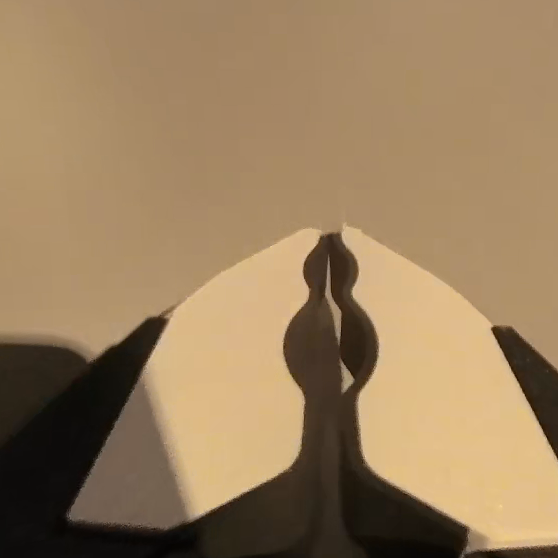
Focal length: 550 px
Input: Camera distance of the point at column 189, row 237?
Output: It's 0.163 m away.
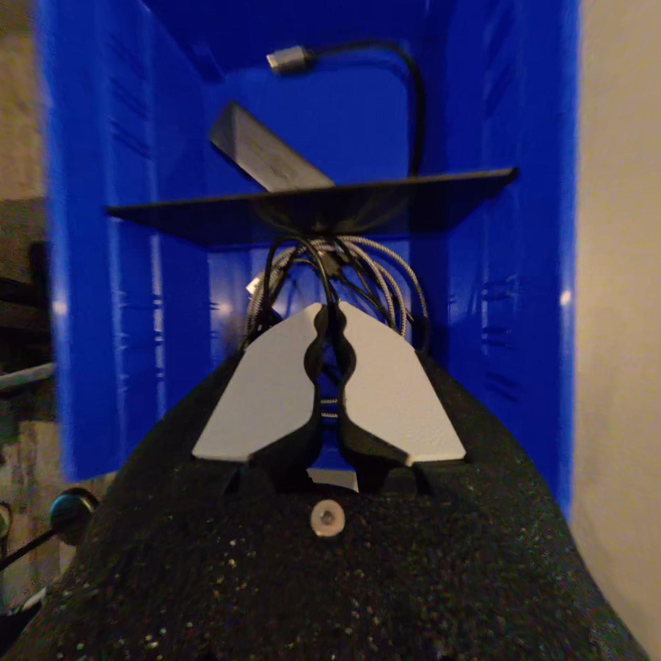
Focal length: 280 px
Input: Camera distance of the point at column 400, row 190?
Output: It's 0.126 m away.
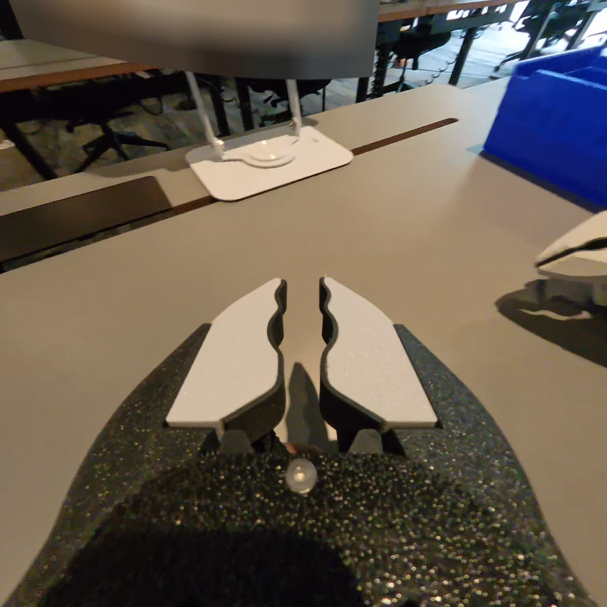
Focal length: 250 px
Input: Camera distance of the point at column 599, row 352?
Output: It's 0.207 m away.
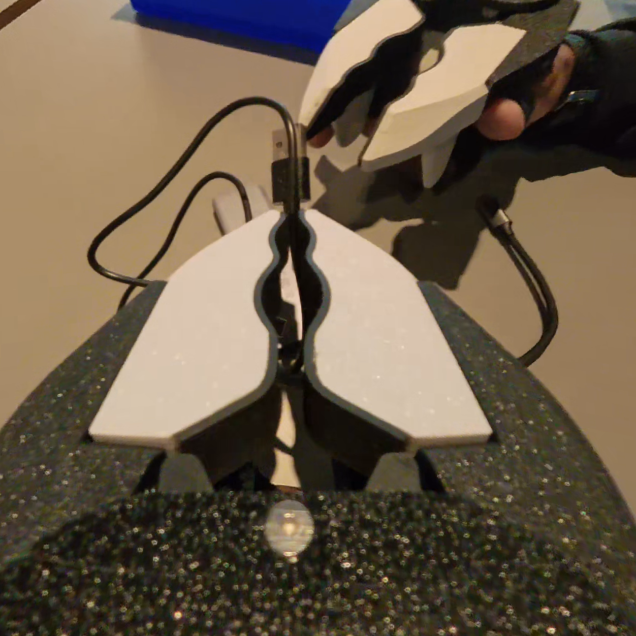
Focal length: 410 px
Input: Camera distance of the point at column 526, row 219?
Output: It's 0.274 m away.
